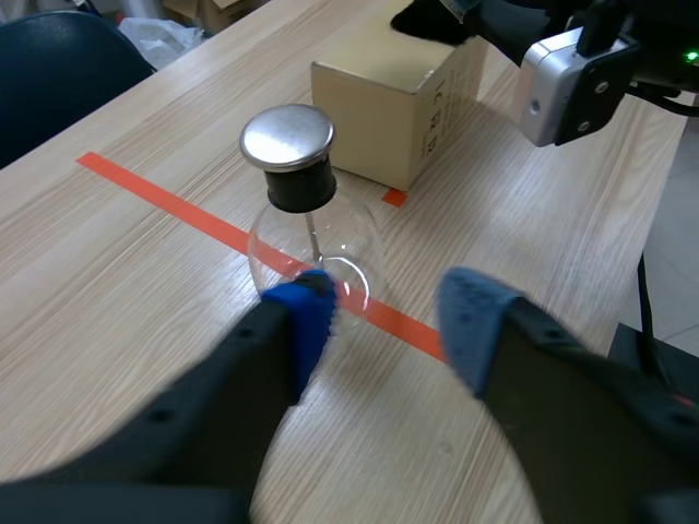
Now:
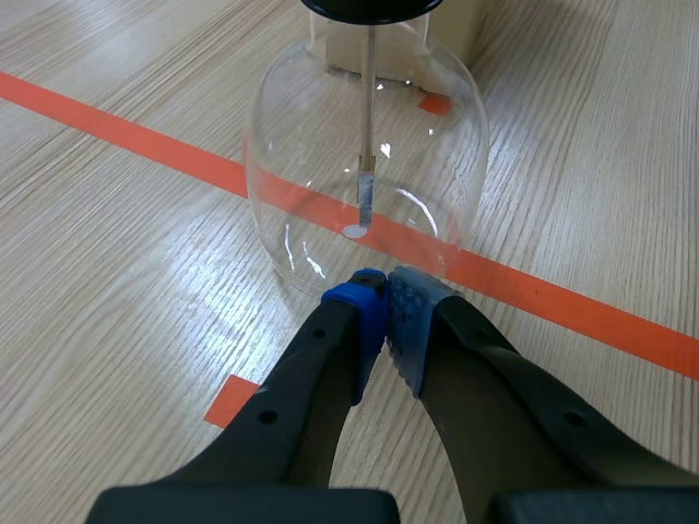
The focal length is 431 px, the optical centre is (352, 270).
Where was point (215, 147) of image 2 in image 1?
[245, 226]
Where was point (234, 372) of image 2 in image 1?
hidden
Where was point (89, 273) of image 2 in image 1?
[164, 304]
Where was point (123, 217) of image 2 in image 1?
[186, 271]
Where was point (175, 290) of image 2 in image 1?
[211, 318]
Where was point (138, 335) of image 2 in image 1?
[188, 343]
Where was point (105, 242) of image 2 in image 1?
[174, 286]
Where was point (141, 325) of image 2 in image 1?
[191, 337]
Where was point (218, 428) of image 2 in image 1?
hidden
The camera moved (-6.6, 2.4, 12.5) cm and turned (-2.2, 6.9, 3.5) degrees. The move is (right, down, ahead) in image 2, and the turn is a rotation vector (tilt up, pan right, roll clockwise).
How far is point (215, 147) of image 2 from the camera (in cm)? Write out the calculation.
Same point in image 1: (245, 226)
Lens distortion: small
With the camera's turn undone = (245, 226) rotated by (2.2, -6.9, -3.5) degrees = (184, 216)
Disparity in y = 216 − 147 = 69 px
Pixels from centre = 216 − 270 = -54 px
Depth = (focal length × move down − pixels from centre × move ahead) / disparity = (431 × 2.4 − (-54) × 12.5) / 69 = (1034.4 − (-675)) / 69 = 1709.4 / 69 = 24.8 cm
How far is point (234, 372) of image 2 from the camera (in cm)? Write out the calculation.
Same point in image 1: hidden, so can't triangulate
Depth by eye ≈ 17.2 cm
